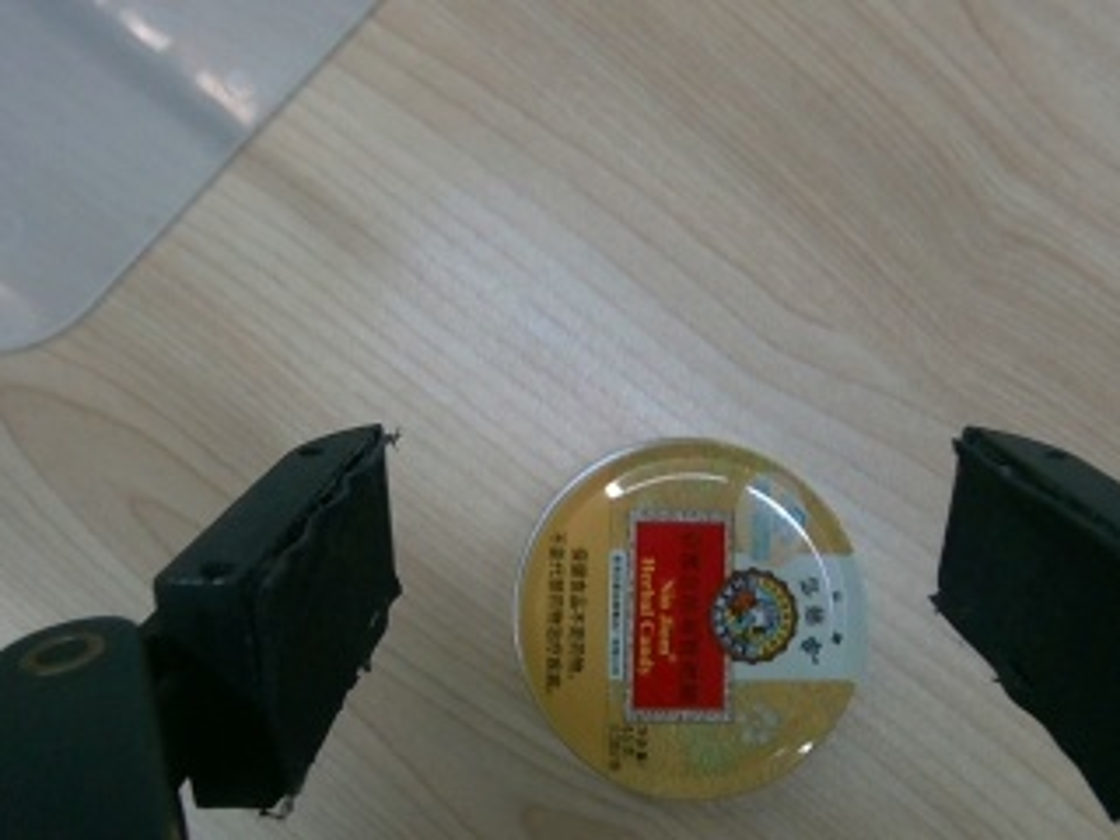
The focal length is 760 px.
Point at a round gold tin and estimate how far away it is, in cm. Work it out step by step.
Position in the image: (691, 617)
Edge pixels: (691, 442), (691, 796)
Size in the image = 796 − 442 = 354 px
Actual size ≈ 6.8 cm
Depth = focal length × actual size ÷ size in the image = 760 × 6.8 ÷ 354 = 14.6 cm
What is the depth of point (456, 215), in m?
0.18
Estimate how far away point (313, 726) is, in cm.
7.4
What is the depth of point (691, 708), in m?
0.15
